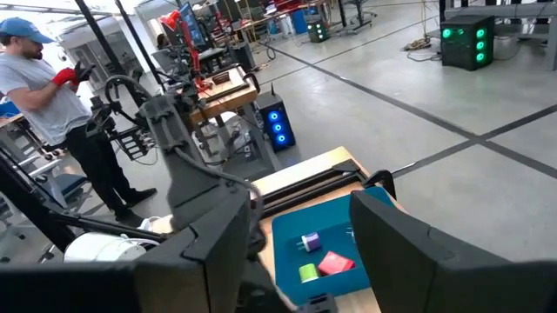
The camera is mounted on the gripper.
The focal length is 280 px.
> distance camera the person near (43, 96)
About 197 centimetres from the camera.
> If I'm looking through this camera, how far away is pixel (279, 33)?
Pixel (279, 33) sits about 664 centimetres away.
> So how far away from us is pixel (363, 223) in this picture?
Pixel (363, 223) sits about 9 centimetres away.
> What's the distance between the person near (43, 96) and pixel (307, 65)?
Around 400 centimetres.
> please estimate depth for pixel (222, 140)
291 centimetres or so.
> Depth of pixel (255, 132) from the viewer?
The camera is 228 centimetres from pixel (255, 132).
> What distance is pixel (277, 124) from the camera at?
264 centimetres, roughly.
